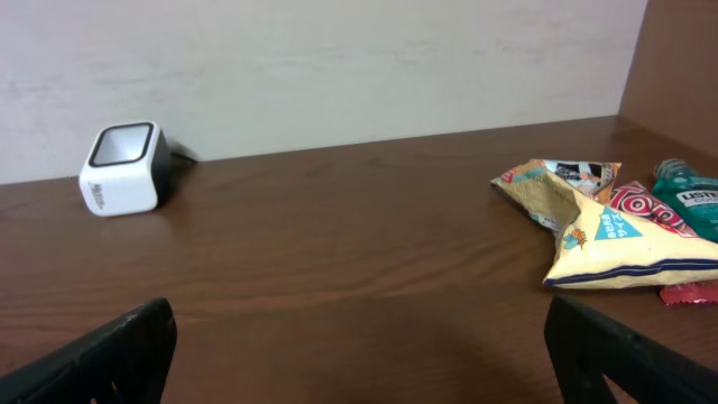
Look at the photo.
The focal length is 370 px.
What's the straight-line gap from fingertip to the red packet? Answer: 33.0 cm
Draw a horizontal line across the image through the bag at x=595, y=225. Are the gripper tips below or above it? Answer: Below
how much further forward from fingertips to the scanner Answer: 32.8 cm
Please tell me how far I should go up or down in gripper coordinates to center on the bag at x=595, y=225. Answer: 6.3 cm down
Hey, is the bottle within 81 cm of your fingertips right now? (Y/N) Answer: Y
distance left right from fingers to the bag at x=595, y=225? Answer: 18.5 cm to the right
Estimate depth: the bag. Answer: 28.2 cm
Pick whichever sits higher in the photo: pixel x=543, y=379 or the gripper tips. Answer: The gripper tips
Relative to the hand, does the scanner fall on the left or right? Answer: Left
